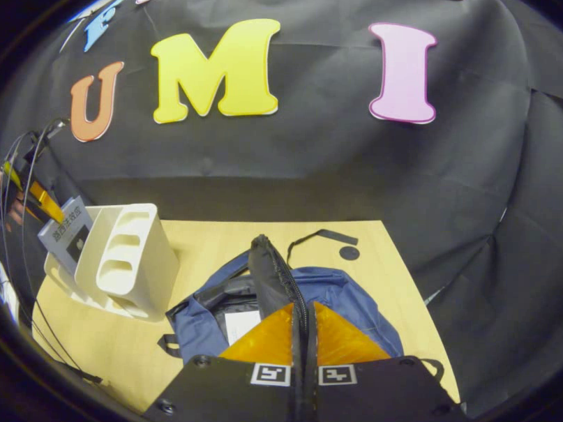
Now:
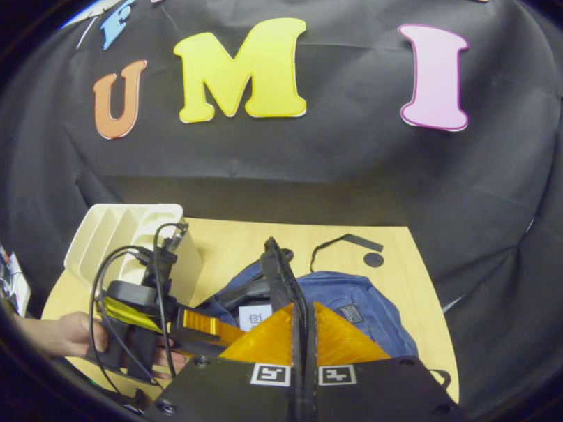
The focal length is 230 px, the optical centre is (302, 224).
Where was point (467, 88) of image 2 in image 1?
[434, 83]
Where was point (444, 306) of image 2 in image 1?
[426, 298]
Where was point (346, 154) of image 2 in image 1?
[317, 149]
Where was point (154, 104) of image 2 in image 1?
[129, 106]
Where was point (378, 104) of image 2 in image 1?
[347, 100]
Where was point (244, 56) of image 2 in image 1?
[219, 56]
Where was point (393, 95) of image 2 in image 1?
[362, 90]
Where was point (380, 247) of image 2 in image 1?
[355, 241]
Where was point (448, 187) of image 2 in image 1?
[419, 179]
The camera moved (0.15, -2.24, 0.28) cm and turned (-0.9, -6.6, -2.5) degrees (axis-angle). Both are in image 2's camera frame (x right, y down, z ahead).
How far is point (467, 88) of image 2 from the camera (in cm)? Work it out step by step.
Same point in image 1: (434, 83)
Lens distortion: too large to triangulate
Depth by eye: about 34.4 cm
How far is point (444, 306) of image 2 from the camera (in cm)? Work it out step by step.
Same point in image 1: (426, 298)
Lens distortion: too large to triangulate
Depth by eye: about 87.1 cm
